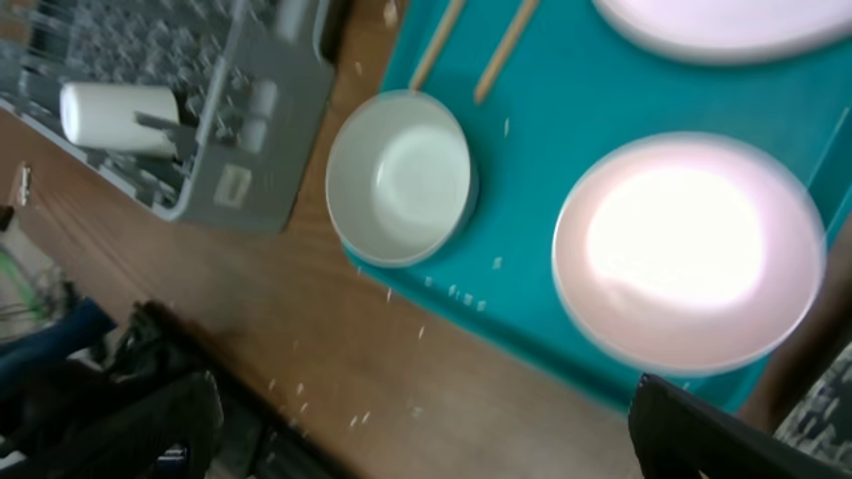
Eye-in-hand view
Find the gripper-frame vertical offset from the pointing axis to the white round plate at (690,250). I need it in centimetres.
down 3.7

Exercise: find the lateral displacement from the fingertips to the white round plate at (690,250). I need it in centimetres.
right 15.2

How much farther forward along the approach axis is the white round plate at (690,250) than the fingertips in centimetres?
14.9

